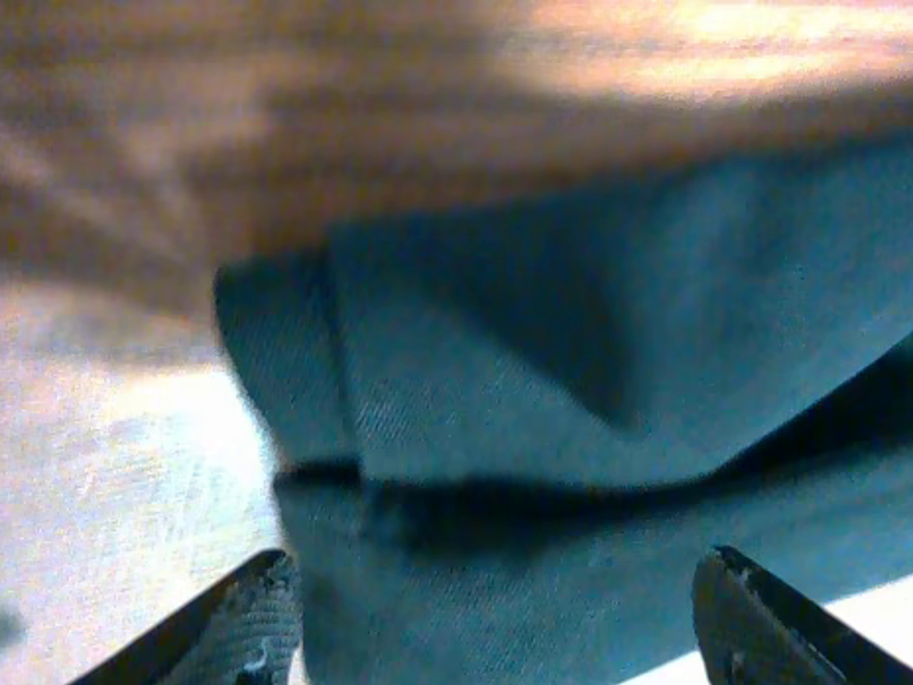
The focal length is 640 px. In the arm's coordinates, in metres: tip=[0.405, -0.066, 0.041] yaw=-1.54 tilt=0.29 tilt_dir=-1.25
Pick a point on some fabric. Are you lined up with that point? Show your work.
Fabric: at (772, 355)
Going straight down, the gripper lands at: (438, 443)
Gap right in the image ≈ 0.076 m
Gap up in the image ≈ 0.014 m
Image right, in the arm's axes = (cos(yaw), sin(yaw)) = (cos(-1.54), sin(-1.54)) = (0.031, -1.000)
Image up, in the arm's axes = (-sin(yaw), cos(yaw)) = (1.000, 0.031)
Move = gap right × image right + gap up × image up = 0.076 × (0.031, -1.000) + 0.014 × (1.000, 0.031) = (0.016, -0.076) m
New position = tip + move = (0.405, -0.066) + (0.016, -0.076) = (0.421, -0.142) m
Distance to move = √(0.016² + (-0.076)²) = 0.078 m
Lined up (within 0.02 m)? 0.078 ≥ 0.02, so no
